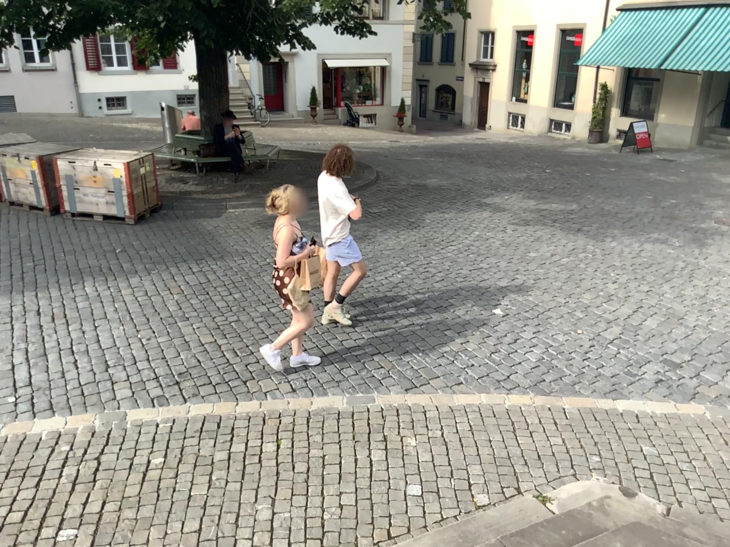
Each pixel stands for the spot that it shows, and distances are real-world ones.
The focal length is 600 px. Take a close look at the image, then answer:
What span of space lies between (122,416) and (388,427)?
2.06m

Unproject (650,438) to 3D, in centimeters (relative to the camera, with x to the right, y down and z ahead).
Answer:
(220, 125, 455)

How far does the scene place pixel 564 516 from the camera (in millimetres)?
3426

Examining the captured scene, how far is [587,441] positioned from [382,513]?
178 cm

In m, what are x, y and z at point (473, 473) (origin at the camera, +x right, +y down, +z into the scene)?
(0.77, 1.34, 4.05)

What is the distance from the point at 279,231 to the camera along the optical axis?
4938 millimetres

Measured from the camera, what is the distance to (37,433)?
174 inches

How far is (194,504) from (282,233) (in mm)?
2183

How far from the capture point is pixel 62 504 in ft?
12.1

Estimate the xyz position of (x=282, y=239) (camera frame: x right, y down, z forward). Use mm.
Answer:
(-633, -286, 4988)

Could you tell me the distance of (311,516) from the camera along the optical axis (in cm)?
366

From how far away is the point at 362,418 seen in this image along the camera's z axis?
4.67m

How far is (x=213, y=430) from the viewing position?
4.51m

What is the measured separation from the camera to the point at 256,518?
3.63 metres

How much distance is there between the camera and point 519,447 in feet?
14.4
